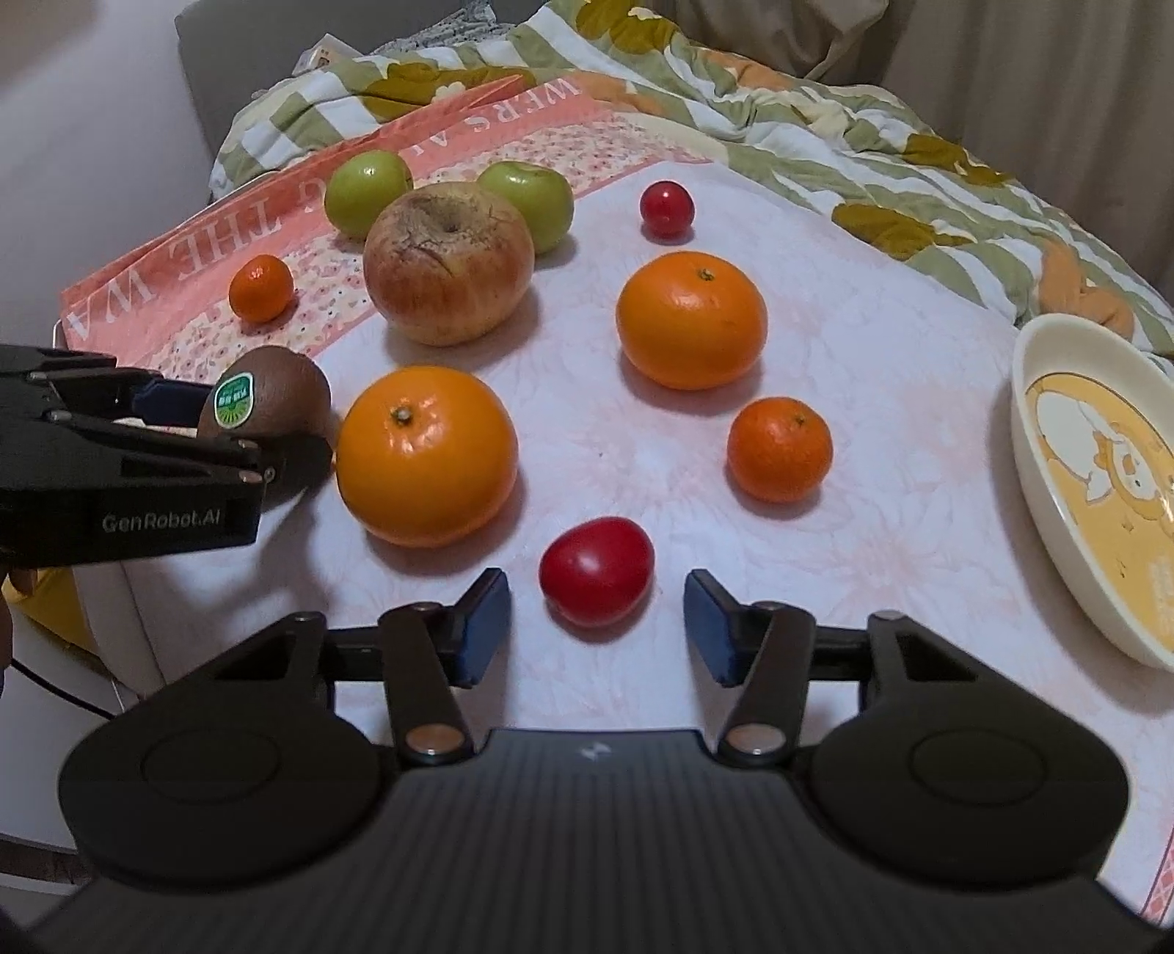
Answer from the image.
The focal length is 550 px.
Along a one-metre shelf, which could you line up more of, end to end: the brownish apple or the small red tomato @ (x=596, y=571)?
The small red tomato.

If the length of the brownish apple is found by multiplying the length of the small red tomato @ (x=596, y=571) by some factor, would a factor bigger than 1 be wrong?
No.

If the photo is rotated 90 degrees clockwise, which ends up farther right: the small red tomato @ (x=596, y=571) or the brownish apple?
The brownish apple.

